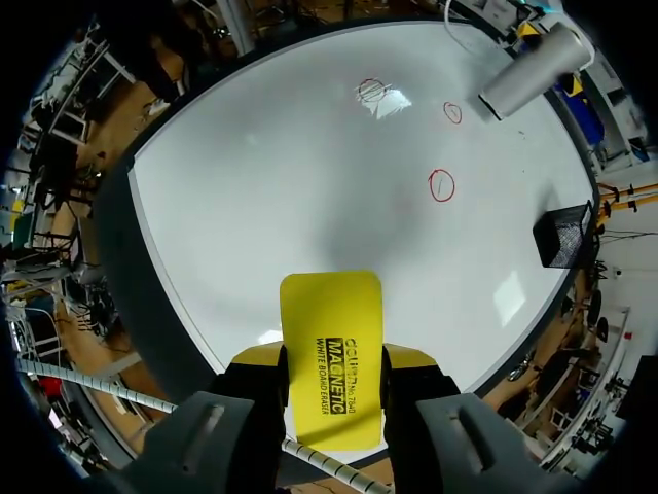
Query: I need to know which of point (x=278, y=274) and point (x=294, y=336) is farther from the camera. Tell me briefly.
Result: Looking at point (x=278, y=274) and point (x=294, y=336), the one further back is point (x=278, y=274).
Query: Point (x=278, y=274) is how far from point (x=245, y=316), in metres? Tell me briefly.
Result: The vector from point (x=245, y=316) to point (x=278, y=274) has a length of 0.06m.
Query: the camera and point (x=346, y=355) less than 0.065m apart?
Result: No.
